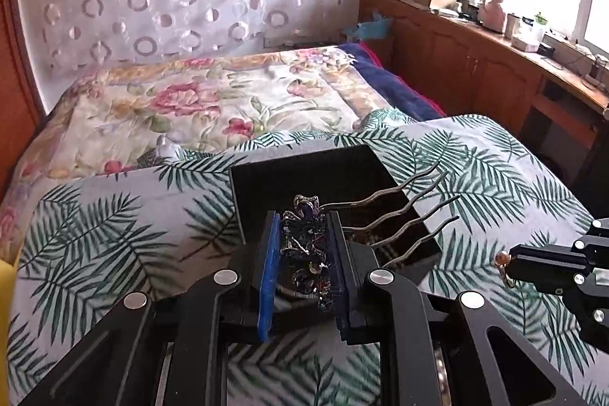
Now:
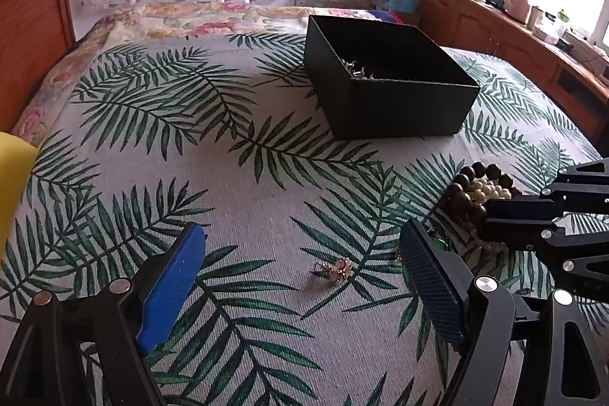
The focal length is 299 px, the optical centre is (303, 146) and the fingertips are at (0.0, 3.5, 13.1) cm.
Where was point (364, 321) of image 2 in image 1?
out of view
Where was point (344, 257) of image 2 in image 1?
out of view
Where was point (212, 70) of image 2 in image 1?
[140, 235]
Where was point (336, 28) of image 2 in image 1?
[266, 170]
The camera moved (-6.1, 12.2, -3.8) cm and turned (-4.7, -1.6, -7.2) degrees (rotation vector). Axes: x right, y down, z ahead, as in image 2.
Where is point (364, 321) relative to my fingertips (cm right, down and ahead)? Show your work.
In image 1: out of view, so can't triangulate
Estimated depth: about 13.3 cm
Right of the camera: about 3.1 cm
Down from the camera: about 9.0 cm
From the fingertips = (right, down, depth) - fingertips = (3.1, 9.0, 13.3) - (0.0, 3.5, 13.1) = (3.1, 5.5, 0.2) cm
Between the fingers? no
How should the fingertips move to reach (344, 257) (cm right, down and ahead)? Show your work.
In image 1: out of view, so can't triangulate
Estimated depth: about 16.0 cm
Right of the camera: about 2.3 cm
Down from the camera: about 6.3 cm
From the fingertips = (right, down, depth) - fingertips = (2.3, 6.3, 16.0) - (0.0, 3.5, 13.1) = (2.3, 2.8, 2.9) cm
Between the fingers? no
